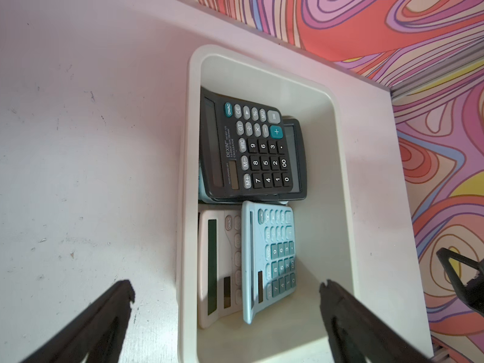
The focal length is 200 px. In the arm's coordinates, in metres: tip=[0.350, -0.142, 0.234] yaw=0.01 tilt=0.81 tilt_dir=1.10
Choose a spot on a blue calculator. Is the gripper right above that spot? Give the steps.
Blue calculator: at (275, 260)
Going straight down, the gripper lands at: (183, 266)
Gap right in the image ≈ 0.141 m
Gap up in the image ≈ -0.012 m (measured parallel to the ground, though from here the point appears above the landing spot)
Image right, in the arm's axes = (cos(yaw), sin(yaw)) = (cos(0.01), sin(0.01)) = (1.000, 0.010)
Image up, in the arm's axes = (-sin(yaw), cos(yaw)) = (-0.010, 1.000)
Move = gap right · image right + gap up · image up = 0.141 · (1.000, 0.010) + (-0.012) · (-0.010, 1.000) = (0.141, -0.011) m
New position = tip + move = (0.350, -0.142) + (0.141, -0.011) = (0.491, -0.153) m
Length of the move = √(0.141² + (-0.011)²) = 0.141 m
Lined up (within 0.02 m)? 0.141 ≥ 0.02, so no
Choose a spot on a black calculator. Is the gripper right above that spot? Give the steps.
Black calculator: at (250, 151)
Going straight down, the gripper lands at: (183, 266)
Gap right in the image ≈ 0.092 m
Gap up in the image ≈ 0.118 m
Image right, in the arm's axes = (cos(yaw), sin(yaw)) = (cos(0.01), sin(0.01)) = (1.000, 0.010)
Image up, in the arm's axes = (-sin(yaw), cos(yaw)) = (-0.010, 1.000)
Move = gap right · image right + gap up · image up = 0.092 · (1.000, 0.010) + 0.118 · (-0.010, 1.000) = (0.091, 0.119) m
New position = tip + move = (0.350, -0.142) + (0.091, 0.119) = (0.441, -0.023) m
Length of the move = √(0.091² + 0.119²) = 0.150 m
Lined up (within 0.02 m)? 0.150 ≥ 0.02, so no
